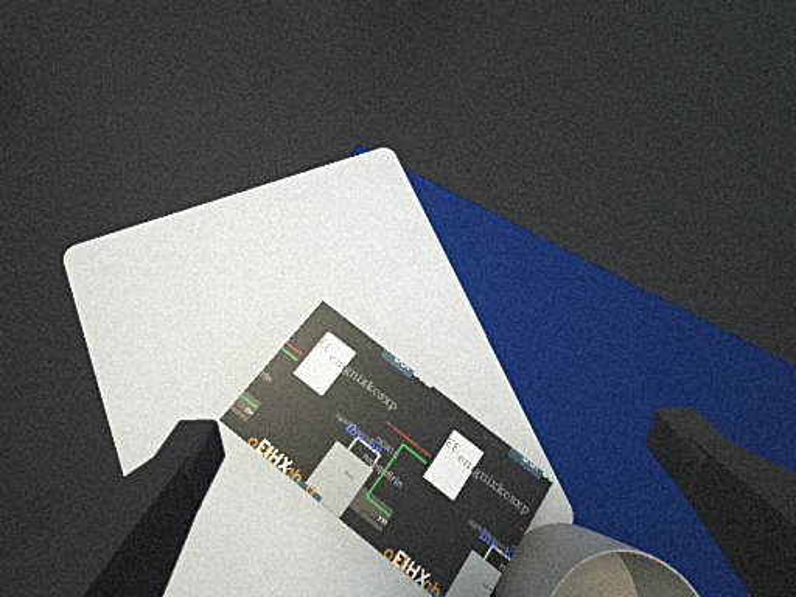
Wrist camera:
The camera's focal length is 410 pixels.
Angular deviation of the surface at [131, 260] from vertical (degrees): 90
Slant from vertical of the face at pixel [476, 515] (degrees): 90
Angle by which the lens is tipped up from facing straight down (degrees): 17
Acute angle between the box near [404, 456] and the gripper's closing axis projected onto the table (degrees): 38
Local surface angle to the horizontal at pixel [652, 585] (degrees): 87
